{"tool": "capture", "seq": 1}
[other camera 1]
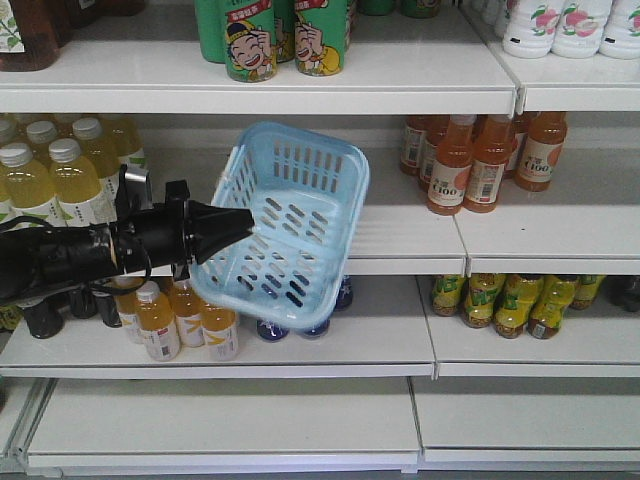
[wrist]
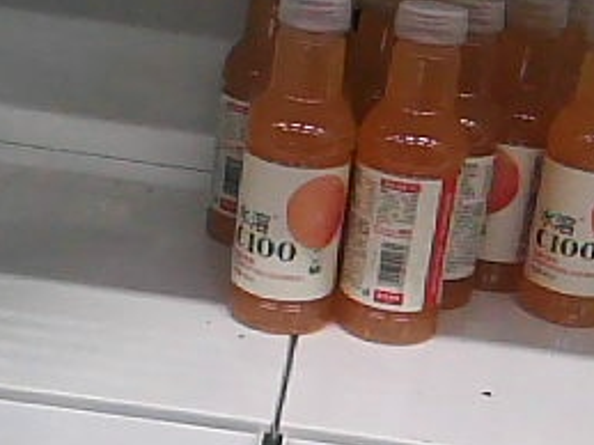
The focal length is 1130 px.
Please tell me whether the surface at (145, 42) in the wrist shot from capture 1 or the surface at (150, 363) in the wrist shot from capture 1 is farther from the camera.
surface at (145, 42) in the wrist shot from capture 1

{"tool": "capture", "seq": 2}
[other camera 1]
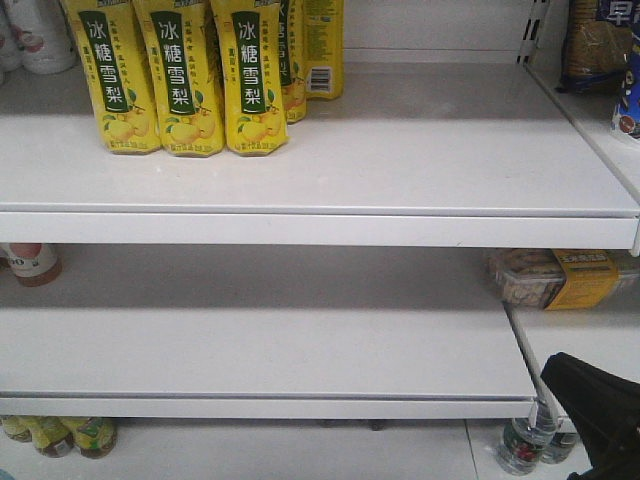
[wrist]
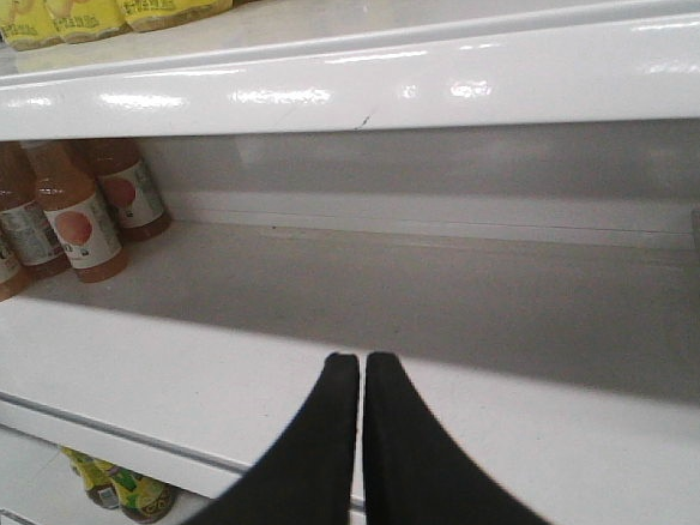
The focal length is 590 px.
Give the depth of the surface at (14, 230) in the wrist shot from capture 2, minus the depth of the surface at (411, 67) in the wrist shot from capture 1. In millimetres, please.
120

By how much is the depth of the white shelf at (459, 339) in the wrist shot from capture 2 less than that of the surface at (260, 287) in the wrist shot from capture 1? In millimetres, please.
131

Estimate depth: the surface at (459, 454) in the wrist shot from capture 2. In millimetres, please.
82

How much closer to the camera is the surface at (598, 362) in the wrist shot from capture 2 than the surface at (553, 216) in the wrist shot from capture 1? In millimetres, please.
238

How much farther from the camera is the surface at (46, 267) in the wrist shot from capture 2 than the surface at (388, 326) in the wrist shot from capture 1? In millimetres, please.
124

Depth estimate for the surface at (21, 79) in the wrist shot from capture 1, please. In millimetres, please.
869

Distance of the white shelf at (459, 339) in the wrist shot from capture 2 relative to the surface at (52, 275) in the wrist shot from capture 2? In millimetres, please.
562

